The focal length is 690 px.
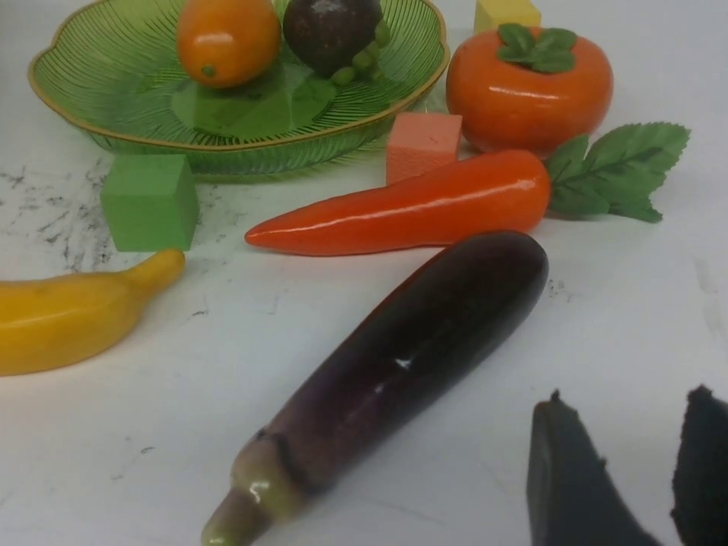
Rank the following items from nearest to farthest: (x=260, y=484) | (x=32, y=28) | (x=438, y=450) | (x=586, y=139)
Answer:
(x=260, y=484), (x=438, y=450), (x=586, y=139), (x=32, y=28)

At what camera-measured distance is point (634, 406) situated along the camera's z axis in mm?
266

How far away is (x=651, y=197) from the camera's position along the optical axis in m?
0.364

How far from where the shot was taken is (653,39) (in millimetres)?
505

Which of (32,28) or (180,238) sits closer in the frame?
(180,238)

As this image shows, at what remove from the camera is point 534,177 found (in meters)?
0.314

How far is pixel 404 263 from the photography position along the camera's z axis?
329 mm

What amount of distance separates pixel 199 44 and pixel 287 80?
0.216 ft

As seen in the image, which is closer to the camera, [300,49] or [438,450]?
[438,450]

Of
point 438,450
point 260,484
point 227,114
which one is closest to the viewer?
point 260,484

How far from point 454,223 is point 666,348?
10.5cm

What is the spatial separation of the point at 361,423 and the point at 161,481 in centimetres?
7.7

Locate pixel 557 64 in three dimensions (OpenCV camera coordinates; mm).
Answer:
(98, -106, 353)

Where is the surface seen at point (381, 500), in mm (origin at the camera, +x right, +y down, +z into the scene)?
(6, 79, 238)

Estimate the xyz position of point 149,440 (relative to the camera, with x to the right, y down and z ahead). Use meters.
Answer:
(-0.081, 0.063, 0.258)

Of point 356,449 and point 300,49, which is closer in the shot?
point 356,449

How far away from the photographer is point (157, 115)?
1.406 ft

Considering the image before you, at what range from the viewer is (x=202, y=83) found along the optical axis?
433 millimetres

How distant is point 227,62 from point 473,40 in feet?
0.490

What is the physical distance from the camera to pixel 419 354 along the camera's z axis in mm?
241

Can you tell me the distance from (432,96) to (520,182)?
0.143 m

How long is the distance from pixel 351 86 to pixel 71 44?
0.566 feet

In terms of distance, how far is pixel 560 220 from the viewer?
35.1 cm
